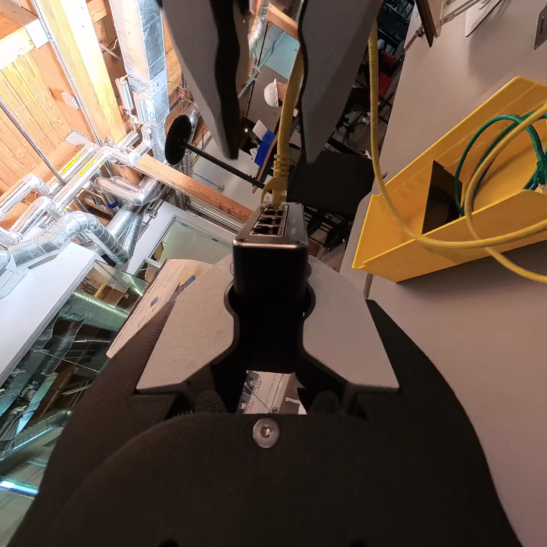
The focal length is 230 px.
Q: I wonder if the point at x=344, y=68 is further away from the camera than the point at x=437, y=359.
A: no
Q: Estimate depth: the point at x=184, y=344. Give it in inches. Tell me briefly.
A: Roughly 3 inches.
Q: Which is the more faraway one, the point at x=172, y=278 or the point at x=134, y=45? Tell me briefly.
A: I'd go with the point at x=134, y=45.
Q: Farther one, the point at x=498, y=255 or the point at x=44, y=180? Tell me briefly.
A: The point at x=44, y=180, it's more distant.
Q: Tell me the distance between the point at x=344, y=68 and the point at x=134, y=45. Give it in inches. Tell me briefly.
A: About 124 inches.
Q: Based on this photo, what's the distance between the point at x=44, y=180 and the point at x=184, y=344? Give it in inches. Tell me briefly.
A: About 145 inches, straight-line.
